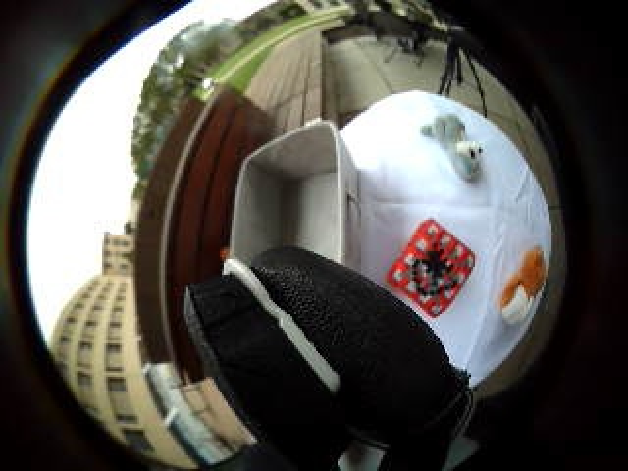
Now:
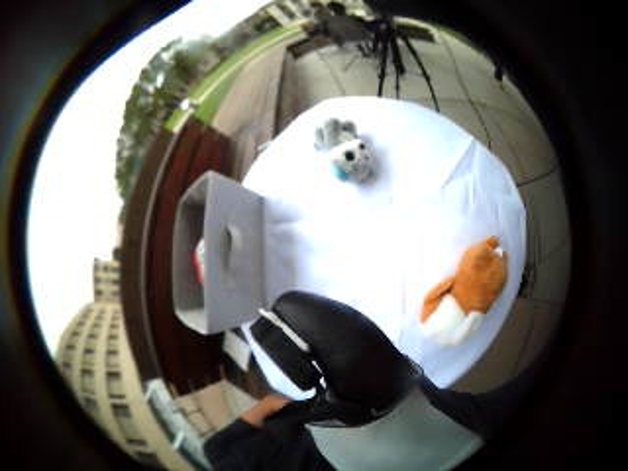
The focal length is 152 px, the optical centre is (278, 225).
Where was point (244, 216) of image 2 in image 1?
[352, 189]
